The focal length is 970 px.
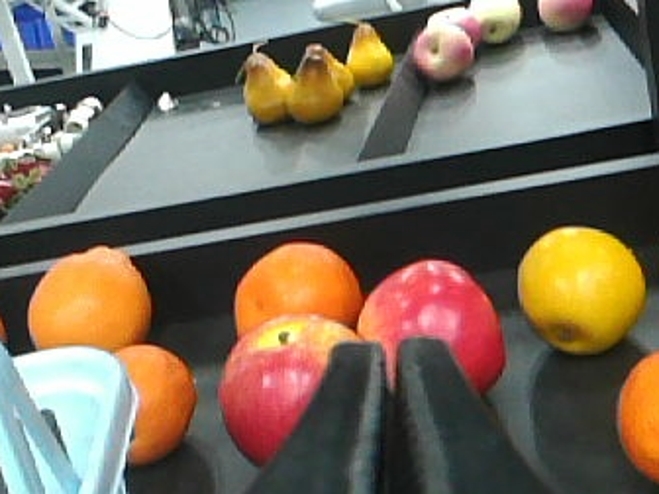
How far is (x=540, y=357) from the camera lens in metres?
0.671

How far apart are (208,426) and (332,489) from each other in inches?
24.55

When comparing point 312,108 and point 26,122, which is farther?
point 26,122

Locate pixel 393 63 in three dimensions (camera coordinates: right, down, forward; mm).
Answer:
(98, -283, 1492)

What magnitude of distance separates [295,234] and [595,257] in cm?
26.5

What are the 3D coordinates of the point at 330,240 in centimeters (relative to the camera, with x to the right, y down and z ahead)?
(0.1, -0.5, 80.5)

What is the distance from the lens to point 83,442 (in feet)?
1.577

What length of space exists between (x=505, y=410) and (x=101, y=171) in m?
0.858

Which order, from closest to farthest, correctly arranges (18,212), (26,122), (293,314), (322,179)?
(293,314) < (322,179) < (18,212) < (26,122)

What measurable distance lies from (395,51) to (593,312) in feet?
3.255

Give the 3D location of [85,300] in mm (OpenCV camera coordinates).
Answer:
(-186, 41, 767)

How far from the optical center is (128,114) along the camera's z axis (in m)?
1.525

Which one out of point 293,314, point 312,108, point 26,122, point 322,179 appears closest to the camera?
point 293,314

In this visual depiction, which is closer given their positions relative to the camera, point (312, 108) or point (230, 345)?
point (230, 345)

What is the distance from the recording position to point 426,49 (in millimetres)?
1335

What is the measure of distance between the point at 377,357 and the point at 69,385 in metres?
0.384

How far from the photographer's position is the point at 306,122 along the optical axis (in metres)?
1.317

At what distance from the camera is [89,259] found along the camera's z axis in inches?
31.34

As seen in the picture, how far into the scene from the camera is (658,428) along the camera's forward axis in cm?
49.0

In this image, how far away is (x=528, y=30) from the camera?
1.531 m

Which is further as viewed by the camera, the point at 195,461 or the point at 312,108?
the point at 312,108

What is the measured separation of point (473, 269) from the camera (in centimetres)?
80.7

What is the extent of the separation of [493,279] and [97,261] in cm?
31.8
